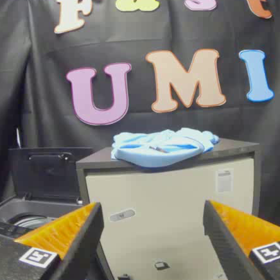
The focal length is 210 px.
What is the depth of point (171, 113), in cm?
91.3
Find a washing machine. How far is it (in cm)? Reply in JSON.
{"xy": [24, 222], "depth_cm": 51.3}
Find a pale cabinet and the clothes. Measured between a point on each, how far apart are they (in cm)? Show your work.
Pale cabinet: at (168, 237), depth ≈ 36.9 cm
Clothes: at (162, 147), depth ≈ 38.3 cm
Gap across the image ≈ 22.1 cm
Depth gap = 38.3 − 36.9 = 1.4 cm
Total distance = √(gap across the image² + depth gap²) = √(22.1² + 1.4²) = 22.1 cm
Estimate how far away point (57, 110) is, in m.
0.89
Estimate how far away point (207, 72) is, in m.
0.93
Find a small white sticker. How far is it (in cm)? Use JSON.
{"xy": [223, 182], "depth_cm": 38.6}
